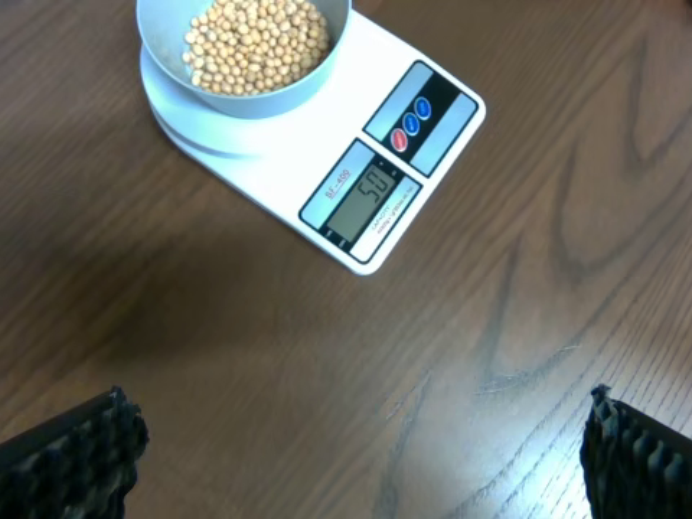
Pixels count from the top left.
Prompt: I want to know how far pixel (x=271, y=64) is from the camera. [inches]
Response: Approx. 11.4in.

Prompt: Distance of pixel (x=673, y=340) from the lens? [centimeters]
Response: Approx. 30.2cm.

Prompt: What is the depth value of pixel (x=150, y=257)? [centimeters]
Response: Approx. 31.8cm.

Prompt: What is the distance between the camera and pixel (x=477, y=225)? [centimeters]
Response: Approx. 32.0cm.

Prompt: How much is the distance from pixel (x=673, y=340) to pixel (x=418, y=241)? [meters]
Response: Approx. 0.184m.

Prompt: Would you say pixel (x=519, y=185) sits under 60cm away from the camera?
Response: Yes.

